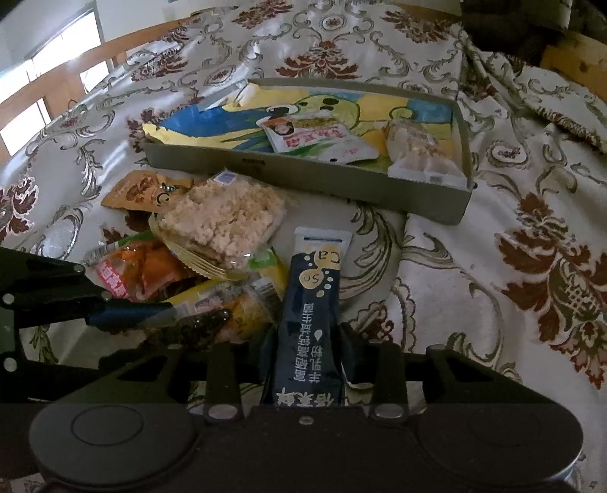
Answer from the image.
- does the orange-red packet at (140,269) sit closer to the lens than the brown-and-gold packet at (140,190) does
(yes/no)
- yes
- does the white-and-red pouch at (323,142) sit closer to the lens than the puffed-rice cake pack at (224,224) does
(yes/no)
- no
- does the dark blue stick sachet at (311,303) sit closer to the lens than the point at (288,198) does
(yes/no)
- yes
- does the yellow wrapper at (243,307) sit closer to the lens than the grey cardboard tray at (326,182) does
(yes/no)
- yes
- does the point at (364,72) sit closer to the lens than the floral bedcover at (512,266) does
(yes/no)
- no
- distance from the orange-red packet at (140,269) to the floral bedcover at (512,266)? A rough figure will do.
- 28 cm
